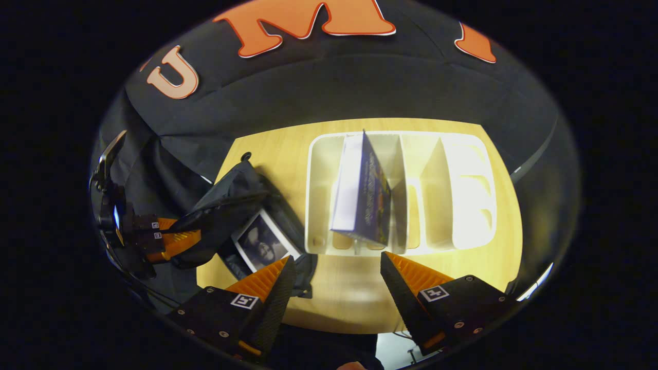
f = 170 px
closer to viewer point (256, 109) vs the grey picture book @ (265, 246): The grey picture book @ (265, 246)
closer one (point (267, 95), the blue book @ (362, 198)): The blue book @ (362, 198)
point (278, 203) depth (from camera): 404 mm
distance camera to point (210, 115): 438 mm
